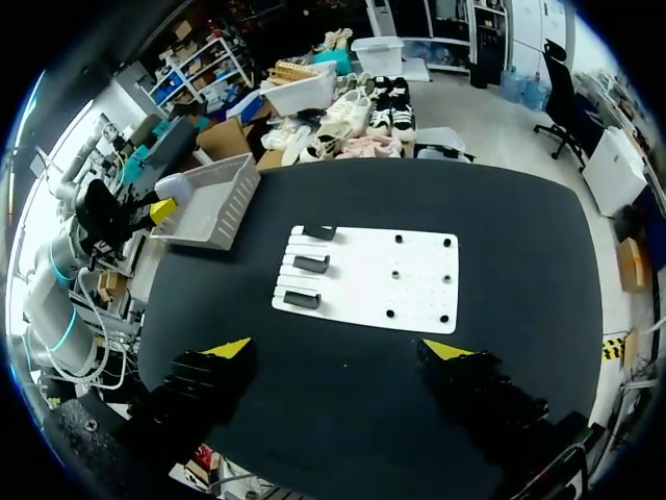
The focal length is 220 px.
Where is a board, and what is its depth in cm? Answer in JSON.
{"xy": [364, 275], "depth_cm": 34.2}
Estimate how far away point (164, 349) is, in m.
0.41
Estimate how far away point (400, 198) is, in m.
0.39
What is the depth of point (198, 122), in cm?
213.3
